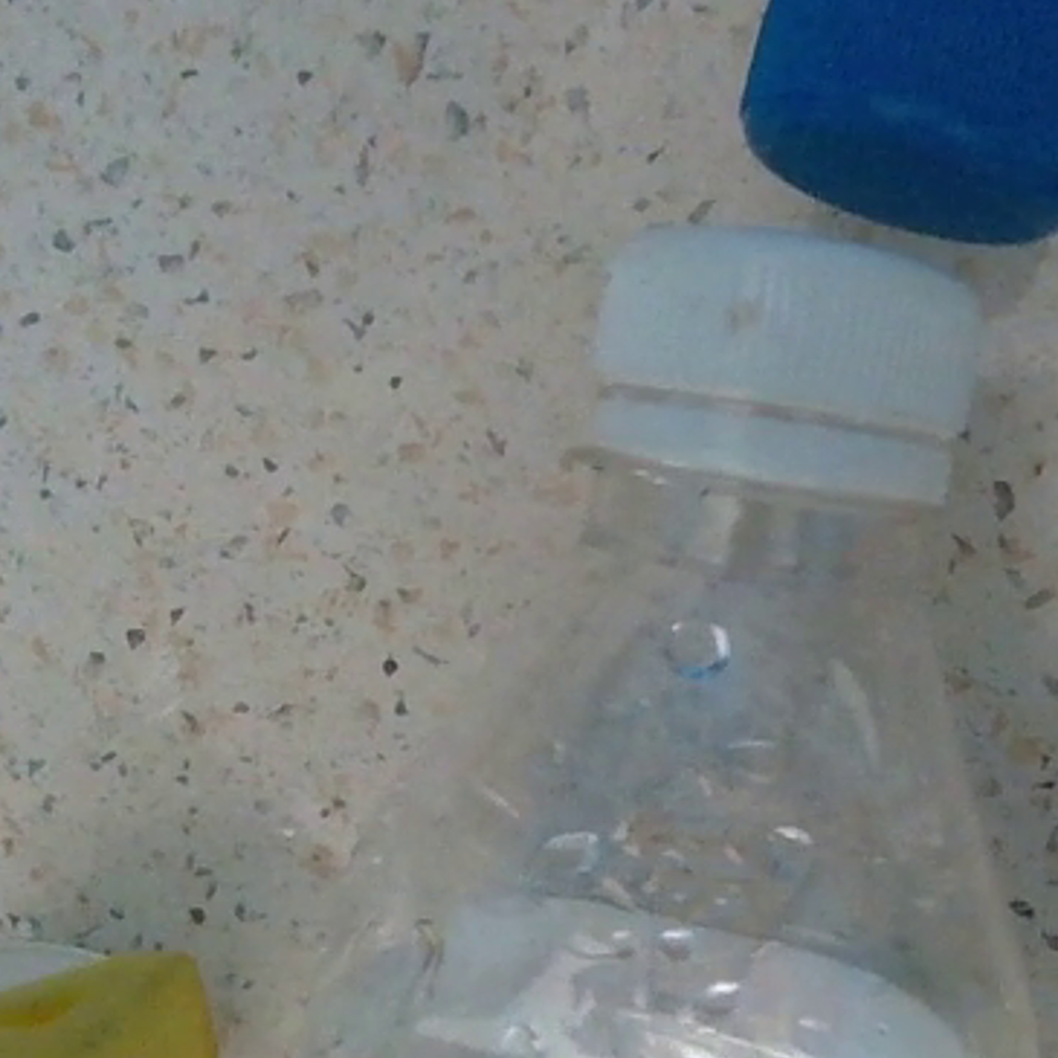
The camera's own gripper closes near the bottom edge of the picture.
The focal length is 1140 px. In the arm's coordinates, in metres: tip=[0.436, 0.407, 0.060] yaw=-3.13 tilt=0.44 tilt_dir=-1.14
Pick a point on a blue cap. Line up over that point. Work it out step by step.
Blue cap: pixel (952, 39)
Spot straight below the gripper: (679, 1006)
Error right in the picture: about 0.021 m
Error up in the picture: about 0.075 m
Picture right, in the arm's axes = (cos(yaw), sin(yaw)) = (cos(-3.13), sin(-3.13)) = (-1.000, -0.012)
Picture up, in the arm's axes = (-sin(yaw), cos(yaw)) = (0.012, -1.000)
Move = error right * picture right + error up * picture up = 0.021 * (-1.000, -0.012) + 0.075 * (0.012, -1.000) = (-0.020, -0.075) m
New position = tip + move = (0.436, 0.407) + (-0.020, -0.075) = (0.416, 0.332) m
Distance to move = sqrt((-0.020)^2 + (-0.075)^2) = 0.078 m
Lined up already (within 0.02 m)? 0.078 >= 0.02, so no
